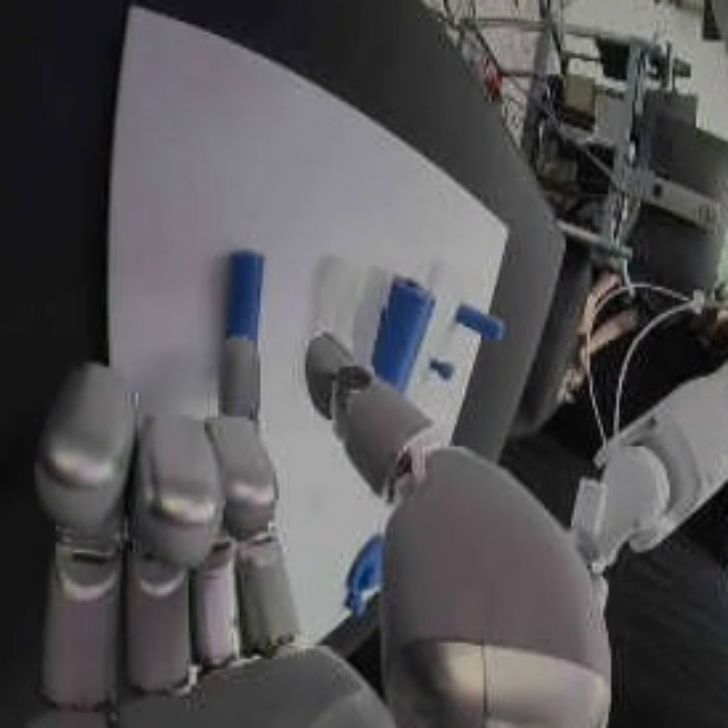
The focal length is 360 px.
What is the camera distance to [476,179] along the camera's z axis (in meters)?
0.298

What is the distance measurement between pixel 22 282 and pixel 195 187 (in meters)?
0.069

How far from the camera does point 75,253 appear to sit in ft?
0.315

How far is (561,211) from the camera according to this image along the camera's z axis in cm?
136.6

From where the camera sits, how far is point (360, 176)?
0.620 ft

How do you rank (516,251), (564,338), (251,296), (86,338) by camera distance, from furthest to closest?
(564,338)
(516,251)
(251,296)
(86,338)

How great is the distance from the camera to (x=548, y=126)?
1.136 m

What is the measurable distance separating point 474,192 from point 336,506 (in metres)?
0.244

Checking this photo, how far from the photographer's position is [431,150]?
0.775 feet

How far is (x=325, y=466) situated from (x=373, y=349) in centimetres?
7.2

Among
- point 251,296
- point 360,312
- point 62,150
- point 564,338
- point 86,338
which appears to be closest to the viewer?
point 62,150

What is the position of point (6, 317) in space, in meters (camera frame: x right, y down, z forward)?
(-0.117, -0.019, 0.080)

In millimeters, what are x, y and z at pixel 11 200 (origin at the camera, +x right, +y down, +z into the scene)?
(-107, -49, 74)

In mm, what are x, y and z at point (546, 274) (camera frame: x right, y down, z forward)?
(326, -134, 605)

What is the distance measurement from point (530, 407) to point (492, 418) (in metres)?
0.971

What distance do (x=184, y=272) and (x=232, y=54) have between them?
73mm

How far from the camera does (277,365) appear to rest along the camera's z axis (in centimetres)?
18.1

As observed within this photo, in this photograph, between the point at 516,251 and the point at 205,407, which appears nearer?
the point at 205,407

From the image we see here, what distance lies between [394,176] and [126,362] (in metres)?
0.169

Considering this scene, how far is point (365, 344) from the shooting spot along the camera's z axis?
0.232 meters

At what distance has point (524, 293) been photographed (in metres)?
0.522

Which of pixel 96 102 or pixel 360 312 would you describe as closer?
pixel 96 102

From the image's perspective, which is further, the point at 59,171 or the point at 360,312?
the point at 360,312
